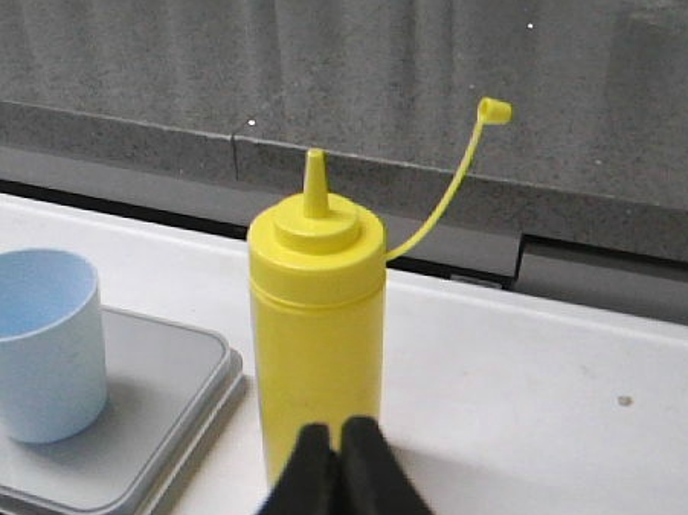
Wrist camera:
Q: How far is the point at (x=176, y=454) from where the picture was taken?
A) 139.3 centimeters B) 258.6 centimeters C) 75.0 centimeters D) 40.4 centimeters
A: D
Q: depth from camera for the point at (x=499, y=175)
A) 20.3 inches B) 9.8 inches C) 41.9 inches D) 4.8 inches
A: A
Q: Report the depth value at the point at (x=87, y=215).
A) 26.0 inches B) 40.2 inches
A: A
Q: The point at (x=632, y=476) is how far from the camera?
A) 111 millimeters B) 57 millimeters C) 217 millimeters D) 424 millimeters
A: D
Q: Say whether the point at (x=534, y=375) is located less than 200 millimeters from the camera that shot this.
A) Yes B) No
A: B
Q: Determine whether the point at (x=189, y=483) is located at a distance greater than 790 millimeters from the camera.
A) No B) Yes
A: A
